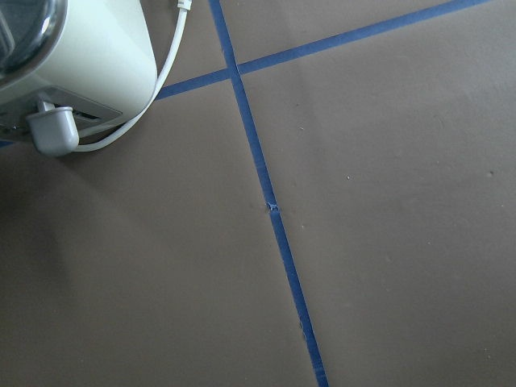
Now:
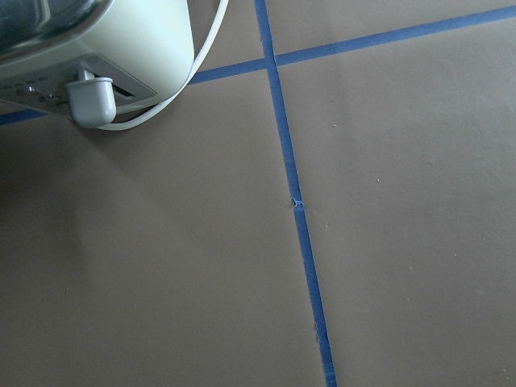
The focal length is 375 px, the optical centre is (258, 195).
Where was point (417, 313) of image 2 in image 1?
[397, 302]
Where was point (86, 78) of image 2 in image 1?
[46, 109]
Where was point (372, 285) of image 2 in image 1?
[352, 280]
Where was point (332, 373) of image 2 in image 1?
[321, 368]
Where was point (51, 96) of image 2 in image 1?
[15, 127]
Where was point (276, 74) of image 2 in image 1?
[240, 83]
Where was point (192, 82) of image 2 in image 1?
[158, 98]
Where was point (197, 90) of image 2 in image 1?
[164, 105]
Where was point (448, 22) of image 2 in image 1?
[402, 18]
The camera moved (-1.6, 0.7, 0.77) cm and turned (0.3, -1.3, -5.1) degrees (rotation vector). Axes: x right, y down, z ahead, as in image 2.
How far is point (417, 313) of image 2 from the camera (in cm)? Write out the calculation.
In image 1: (397, 302)
Lens distortion: small
Without the rotation = (397, 302) rotated by (-0.3, 1.3, 5.1) degrees = (397, 317)
Shift in x = 397 - 417 = -20 px
Pixels from centre = 397 - 258 = 139 px
Depth = (focal length * move right - pixels from centre * move ahead) / shift = (375 * (-1.6) - 139 * 0.77) / (-20) = (-600 - 107.03) / (-20) = -707.03 / (-20) = 35.4 cm
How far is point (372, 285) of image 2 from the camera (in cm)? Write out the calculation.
In image 1: (352, 280)
Lens distortion: small
Without the rotation = (352, 280) rotated by (-0.3, 1.3, 5.1) degrees = (353, 291)
Shift in x = 353 - 372 = -19 px
Pixels from centre = 353 - 258 = 95 px
Depth = (focal length * move right - pixels from centre * move ahead) / shift = (375 * (-1.6) - 95 * 0.77) / (-19) = (-600 - 73.15) / (-19) = -673.15 / (-19) = 35.4 cm
